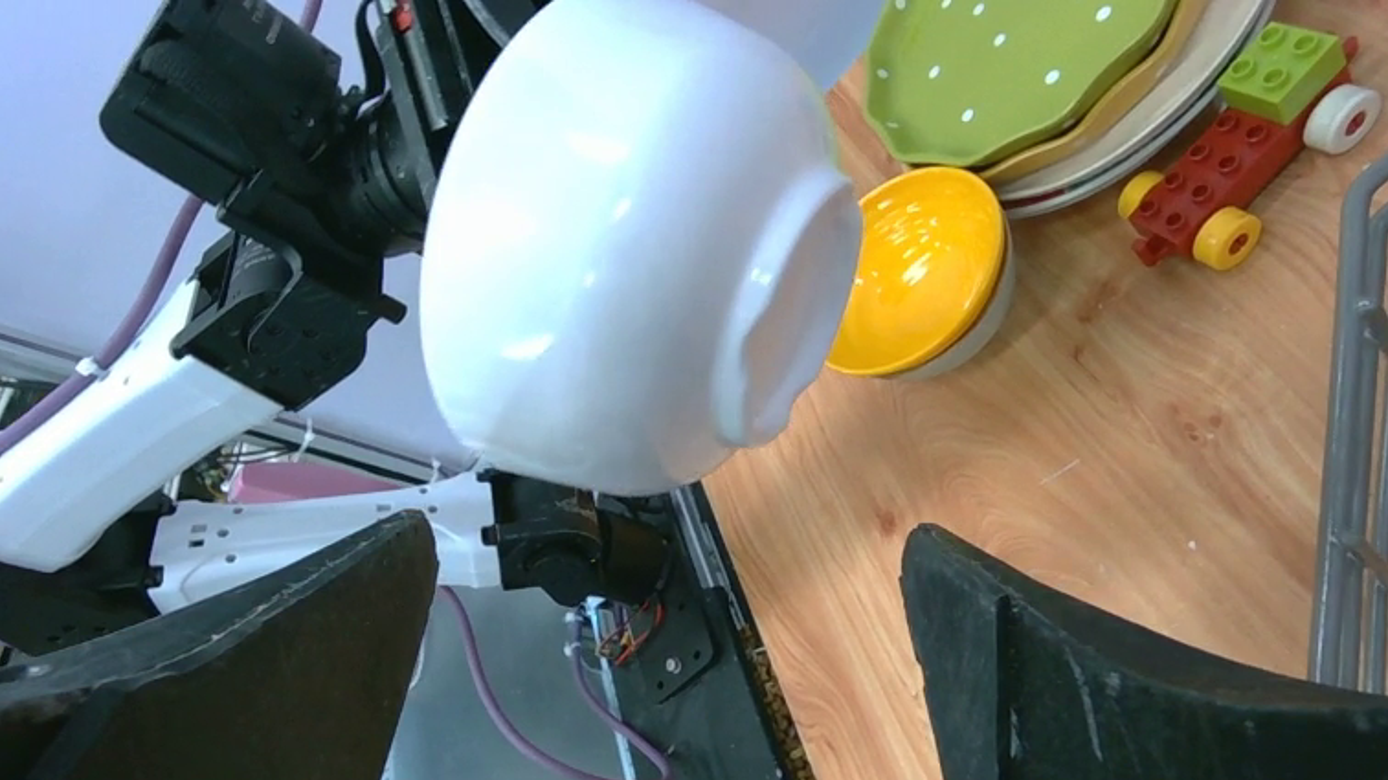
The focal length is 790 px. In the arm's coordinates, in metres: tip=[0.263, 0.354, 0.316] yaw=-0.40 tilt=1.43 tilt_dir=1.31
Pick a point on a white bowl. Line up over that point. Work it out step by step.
White bowl: at (643, 243)
Going straight down, the gripper lands at: (1167, 713)
Error right in the image ≈ 0.028 m, ignoring height (the point only appears left of the landing spot because of the viewpoint)
Error up in the image ≈ 0.032 m
Image right, in the arm's axes = (cos(yaw), sin(yaw)) = (cos(-0.40), sin(-0.40)) = (0.921, -0.389)
Image up, in the arm's axes = (-sin(yaw), cos(yaw)) = (0.389, 0.921)
Move = error right × image right + error up × image up = 0.028 × (0.921, -0.389) + 0.032 × (0.389, 0.921) = (0.038, 0.019) m
Target = tip + move = (0.263, 0.354) + (0.038, 0.019) = (0.301, 0.373) m
Length of the move = √(0.038² + 0.019²) = 0.042 m
Lined up already (within 0.02 m)? 0.042 ≥ 0.02, so no
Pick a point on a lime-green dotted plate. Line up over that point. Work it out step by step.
Lime-green dotted plate: at (988, 68)
Going straight down, the gripper lands at: (1167, 713)
Error right in the image ≈ 0.018 m, ignoring height (the point only appears left of the landing spot because of the viewpoint)
Error up in the image ≈ 0.331 m
Image right, in the arm's axes = (cos(yaw), sin(yaw)) = (cos(-0.40), sin(-0.40)) = (0.921, -0.389)
Image up, in the arm's axes = (-sin(yaw), cos(yaw)) = (0.389, 0.921)
Move = error right × image right + error up × image up = 0.018 × (0.921, -0.389) + 0.331 × (0.389, 0.921) = (0.145, 0.298) m
Target = tip + move = (0.263, 0.354) + (0.145, 0.298) = (0.408, 0.652) m
Length of the move = √(0.145² + 0.298²) = 0.331 m
Lined up already (within 0.02 m)? 0.331 ≥ 0.02, so no
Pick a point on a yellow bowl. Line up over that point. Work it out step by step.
Yellow bowl: at (935, 224)
Going straight down, the gripper lands at: (1167, 713)
Error right in the image ≈ -0.033 m
Error up in the image ≈ 0.254 m
Image right, in the arm's axes = (cos(yaw), sin(yaw)) = (cos(-0.40), sin(-0.40)) = (0.921, -0.389)
Image up, in the arm's axes = (-sin(yaw), cos(yaw)) = (0.389, 0.921)
Move = error right × image right + error up × image up = -0.033 × (0.921, -0.389) + 0.254 × (0.389, 0.921) = (0.068, 0.247) m
Target = tip + move = (0.263, 0.354) + (0.068, 0.247) = (0.331, 0.601) m
Length of the move = √(0.068² + 0.247²) = 0.256 m
Lined up already (within 0.02 m)? 0.256 ≥ 0.02, so no
